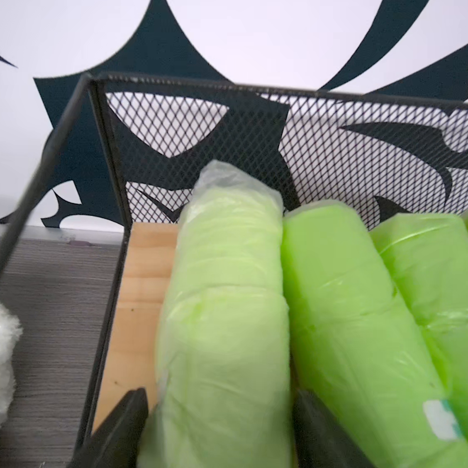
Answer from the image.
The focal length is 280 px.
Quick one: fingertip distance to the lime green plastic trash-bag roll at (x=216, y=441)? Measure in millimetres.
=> 21 mm
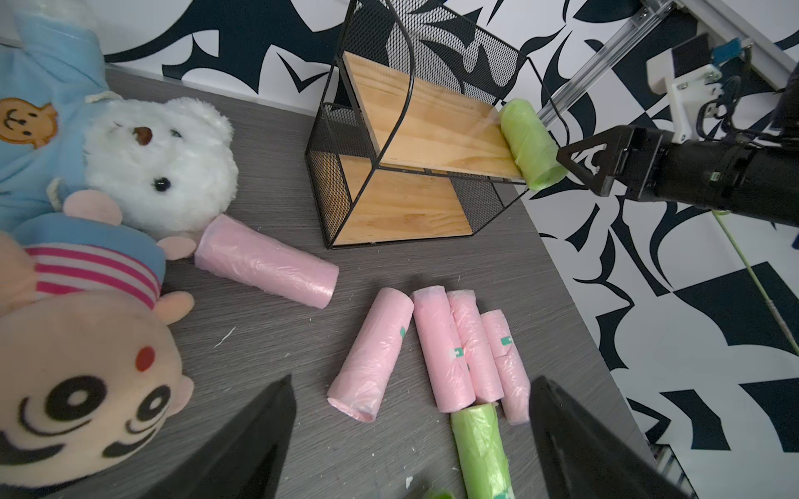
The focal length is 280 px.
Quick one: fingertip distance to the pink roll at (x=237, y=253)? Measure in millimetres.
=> 251 mm
